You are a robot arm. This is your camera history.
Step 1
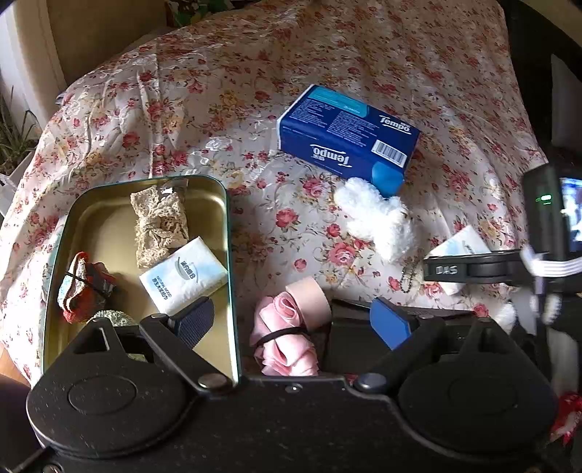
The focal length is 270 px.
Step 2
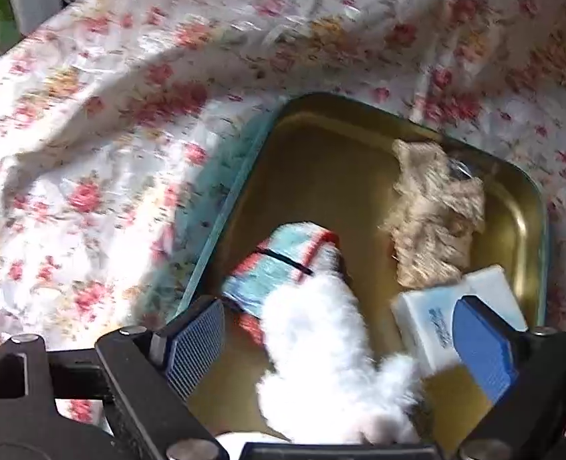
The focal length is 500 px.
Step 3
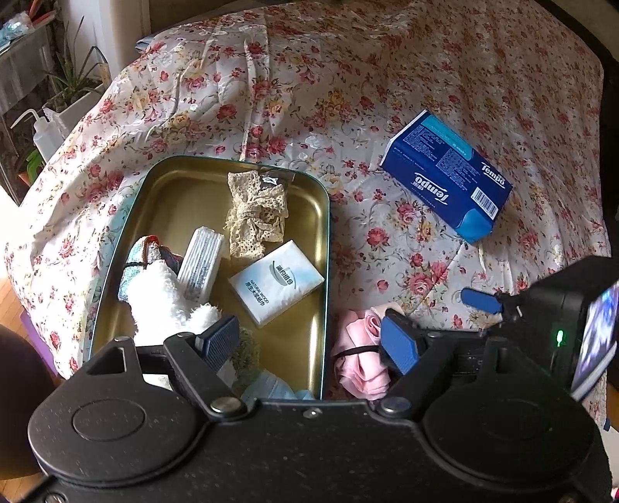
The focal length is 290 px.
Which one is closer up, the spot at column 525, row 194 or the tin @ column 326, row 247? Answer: the tin @ column 326, row 247
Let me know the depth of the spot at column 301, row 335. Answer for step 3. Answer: 24.8 cm
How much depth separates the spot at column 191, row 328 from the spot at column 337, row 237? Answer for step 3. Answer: 13.6 cm
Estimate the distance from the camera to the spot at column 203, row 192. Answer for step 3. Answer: 28.8 cm
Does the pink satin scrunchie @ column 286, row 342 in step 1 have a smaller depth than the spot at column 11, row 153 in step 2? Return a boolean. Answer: true
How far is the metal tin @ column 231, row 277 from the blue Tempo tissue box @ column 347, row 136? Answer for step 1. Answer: 18.1 cm
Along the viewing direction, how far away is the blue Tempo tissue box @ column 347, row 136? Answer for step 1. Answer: 26.6 cm
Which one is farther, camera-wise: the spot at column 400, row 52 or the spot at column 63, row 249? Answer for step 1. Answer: the spot at column 400, row 52
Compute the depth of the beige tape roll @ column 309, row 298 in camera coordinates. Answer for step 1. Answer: 21.5 cm
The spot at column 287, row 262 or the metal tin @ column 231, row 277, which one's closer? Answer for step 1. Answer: the metal tin @ column 231, row 277
